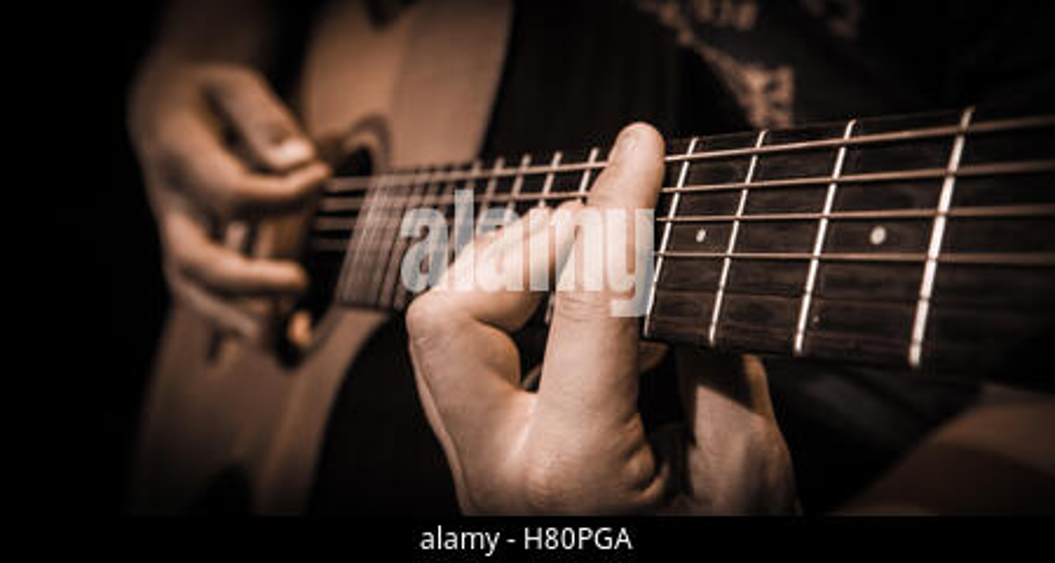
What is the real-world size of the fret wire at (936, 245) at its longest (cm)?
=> Somewhere around 4.6 centimeters.
